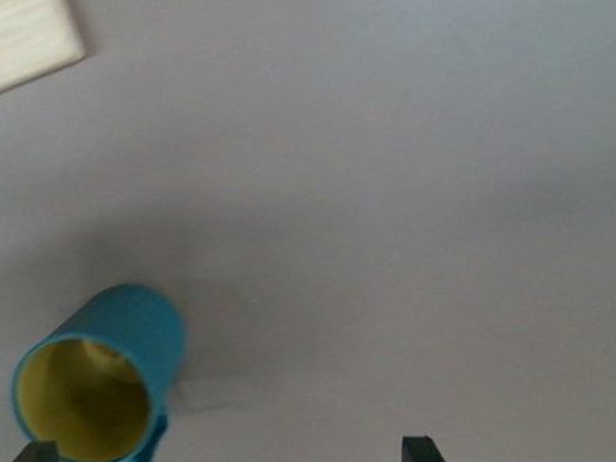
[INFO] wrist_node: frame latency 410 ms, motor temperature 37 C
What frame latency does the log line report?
410 ms
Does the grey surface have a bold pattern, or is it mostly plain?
Mostly plain, with soft shadows
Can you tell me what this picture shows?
A mug lies on its side on a plain grey surface, with the corner of a pale object at the upper left and dark gripper tips at the bottom edge.
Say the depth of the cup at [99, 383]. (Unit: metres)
Approximately 0.37 m
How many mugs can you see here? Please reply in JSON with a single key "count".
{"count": 1}
